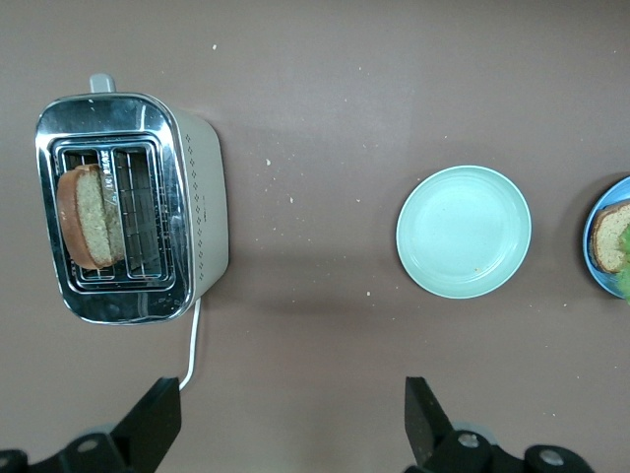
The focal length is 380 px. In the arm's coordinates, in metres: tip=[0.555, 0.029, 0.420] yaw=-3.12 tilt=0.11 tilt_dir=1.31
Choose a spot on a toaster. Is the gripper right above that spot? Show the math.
Toaster: at (156, 152)
Going straight down, the gripper lands at: (320, 226)
Offset right in the picture ≈ -0.162 m
Offset up in the picture ≈ 0.110 m
Picture right, in the arm's axes = (cos(yaw), sin(yaw)) = (cos(-3.12), sin(-3.12)) = (-1.000, -0.022)
Picture up, in the arm's axes = (-sin(yaw), cos(yaw)) = (0.022, -1.000)
Move = offset right * picture right + offset up * picture up = -0.162 * (-1.000, -0.022) + 0.110 * (0.022, -1.000) = (0.164, -0.106) m
Goal = tip + move = (0.555, 0.029) + (0.164, -0.106) = (0.719, -0.077) m
Length of the move = sqrt(0.164^2 + (-0.106)^2) = 0.195 m
Lined up (within 0.02 m)? 0.195 >= 0.02, so no
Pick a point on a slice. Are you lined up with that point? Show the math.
Slice: at (91, 227)
Going straight down, the gripper lands at: (320, 226)
Offset right in the picture ≈ -0.219 m
Offset up in the picture ≈ 0.038 m
Picture right, in the arm's axes = (cos(yaw), sin(yaw)) = (cos(-3.12), sin(-3.12)) = (-1.000, -0.022)
Picture up, in the arm's axes = (-sin(yaw), cos(yaw)) = (0.022, -1.000)
Move = offset right * picture right + offset up * picture up = -0.219 * (-1.000, -0.022) + 0.038 * (0.022, -1.000) = (0.220, -0.033) m
Goal = tip + move = (0.555, 0.029) + (0.220, -0.033) = (0.775, -0.004) m
Length of the move = sqrt(0.220^2 + (-0.033)^2) = 0.222 m
Lined up (within 0.02 m)? 0.222 >= 0.02, so no
